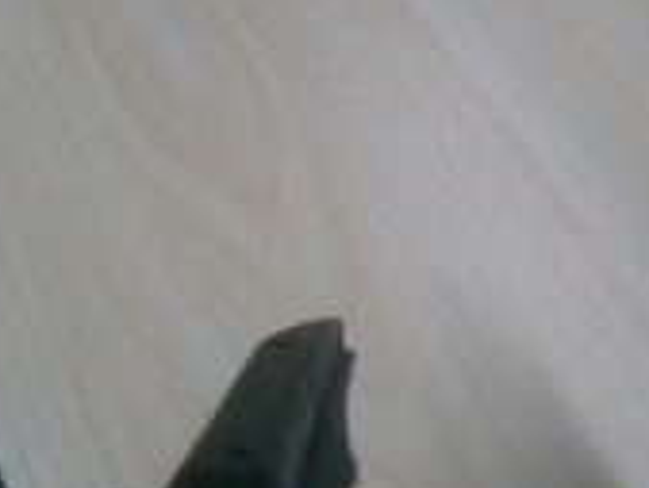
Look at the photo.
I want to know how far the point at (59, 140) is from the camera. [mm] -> The distance between the lens and the point at (59, 140) is 185 millimeters.
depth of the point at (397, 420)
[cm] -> The distance from the camera to the point at (397, 420) is 14.5 centimeters.
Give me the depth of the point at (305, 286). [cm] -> The range from the camera to the point at (305, 286) is 16.0 centimeters.
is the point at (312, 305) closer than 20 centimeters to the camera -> Yes
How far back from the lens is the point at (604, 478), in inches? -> The point at (604, 478) is at a depth of 5.2 inches.
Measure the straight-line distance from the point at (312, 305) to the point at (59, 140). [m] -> Between the point at (312, 305) and the point at (59, 140), the distance is 0.067 meters.
